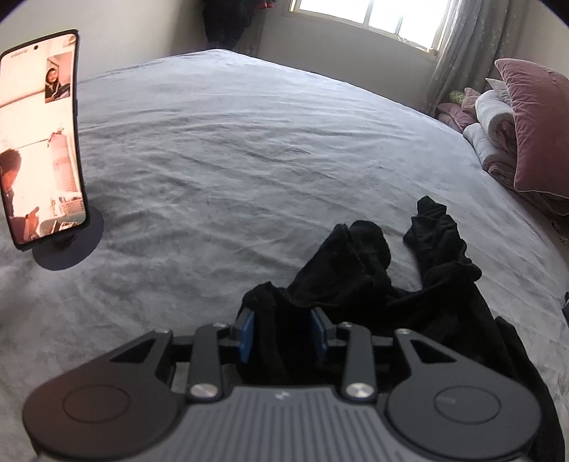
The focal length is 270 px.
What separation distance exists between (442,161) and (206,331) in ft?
2.351

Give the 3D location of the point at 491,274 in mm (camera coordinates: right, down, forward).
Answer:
(294, 35, 287)

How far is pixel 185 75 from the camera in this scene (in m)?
0.688

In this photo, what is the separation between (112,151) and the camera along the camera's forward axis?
29.8 centimetres

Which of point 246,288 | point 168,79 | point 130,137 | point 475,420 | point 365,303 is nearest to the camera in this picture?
point 475,420

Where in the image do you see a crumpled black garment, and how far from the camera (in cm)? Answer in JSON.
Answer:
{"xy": [355, 269], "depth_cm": 17.6}

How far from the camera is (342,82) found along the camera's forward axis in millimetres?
1152

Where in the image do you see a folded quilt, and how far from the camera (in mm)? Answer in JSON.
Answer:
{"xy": [494, 135], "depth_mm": 665}

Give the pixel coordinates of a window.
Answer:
(373, 17)

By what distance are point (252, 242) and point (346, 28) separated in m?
2.449

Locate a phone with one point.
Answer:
(38,135)

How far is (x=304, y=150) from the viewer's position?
40.0 centimetres

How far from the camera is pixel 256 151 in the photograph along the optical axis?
36.4 cm

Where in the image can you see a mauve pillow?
(533,124)

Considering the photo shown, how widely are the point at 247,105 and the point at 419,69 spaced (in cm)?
209.2

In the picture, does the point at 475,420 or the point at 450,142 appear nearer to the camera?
the point at 475,420

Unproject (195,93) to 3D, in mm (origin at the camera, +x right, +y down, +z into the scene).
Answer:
(-209, -379, 537)

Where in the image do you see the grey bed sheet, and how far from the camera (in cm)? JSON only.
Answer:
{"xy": [231, 141], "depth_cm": 37.0}

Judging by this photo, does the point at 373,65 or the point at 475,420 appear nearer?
the point at 475,420

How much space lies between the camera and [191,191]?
0.269 m

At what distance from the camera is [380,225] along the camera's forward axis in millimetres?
299

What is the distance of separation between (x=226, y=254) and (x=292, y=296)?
8.0 cm

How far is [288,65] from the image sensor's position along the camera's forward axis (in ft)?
6.577
